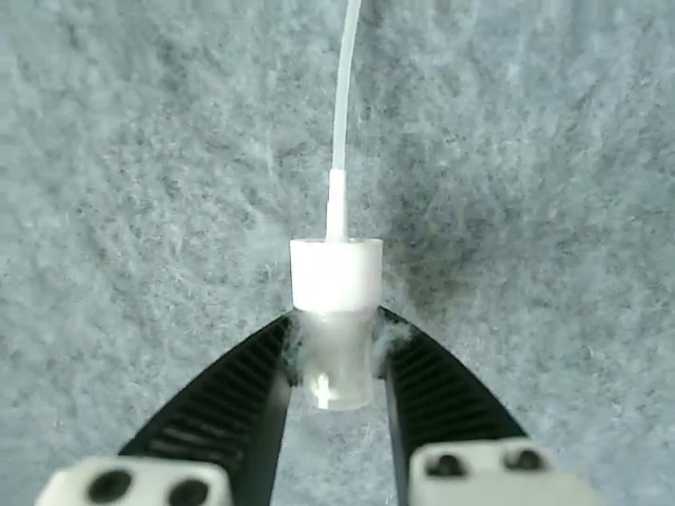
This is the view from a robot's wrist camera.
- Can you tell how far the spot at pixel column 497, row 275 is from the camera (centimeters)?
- 14.6 cm
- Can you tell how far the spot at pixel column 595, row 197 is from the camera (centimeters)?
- 13.3 cm
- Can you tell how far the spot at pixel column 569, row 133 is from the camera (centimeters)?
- 12.7 cm
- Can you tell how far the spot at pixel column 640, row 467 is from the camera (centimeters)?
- 17.0 cm
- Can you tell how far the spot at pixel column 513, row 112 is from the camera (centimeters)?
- 12.6 cm
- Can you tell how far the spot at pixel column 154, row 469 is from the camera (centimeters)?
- 7.4 cm
